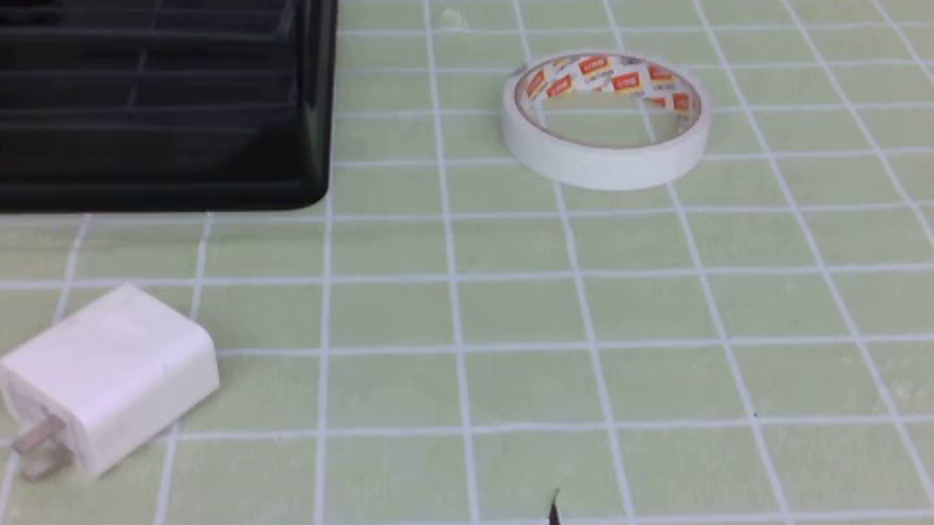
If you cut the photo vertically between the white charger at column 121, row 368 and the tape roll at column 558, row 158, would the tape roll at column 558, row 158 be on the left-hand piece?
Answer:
no
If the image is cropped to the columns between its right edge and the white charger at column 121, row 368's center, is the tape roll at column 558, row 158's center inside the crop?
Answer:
yes
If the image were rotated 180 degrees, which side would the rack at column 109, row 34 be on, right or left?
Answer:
right
